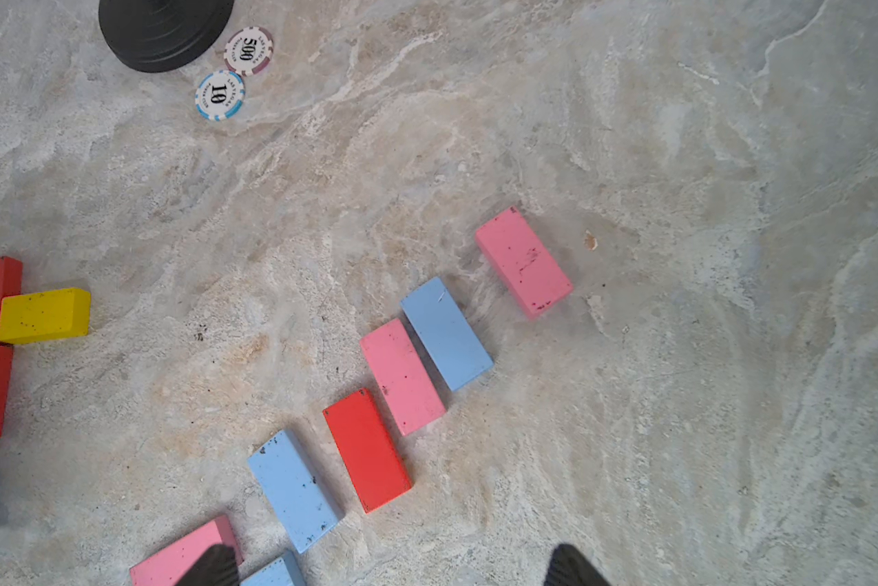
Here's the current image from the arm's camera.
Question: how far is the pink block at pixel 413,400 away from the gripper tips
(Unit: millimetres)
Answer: 176

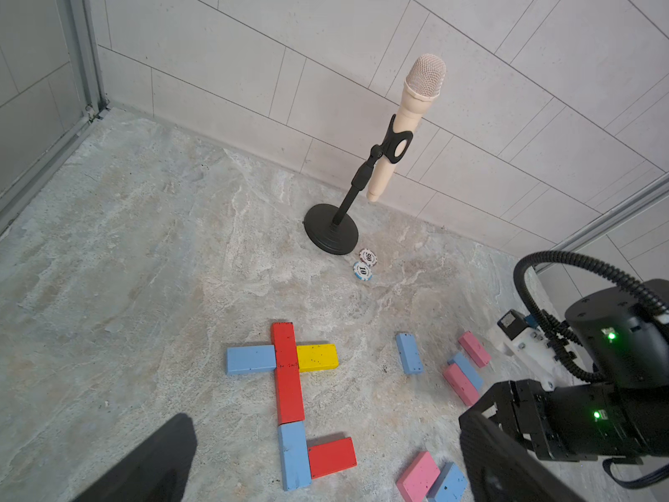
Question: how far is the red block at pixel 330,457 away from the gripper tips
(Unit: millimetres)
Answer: 285

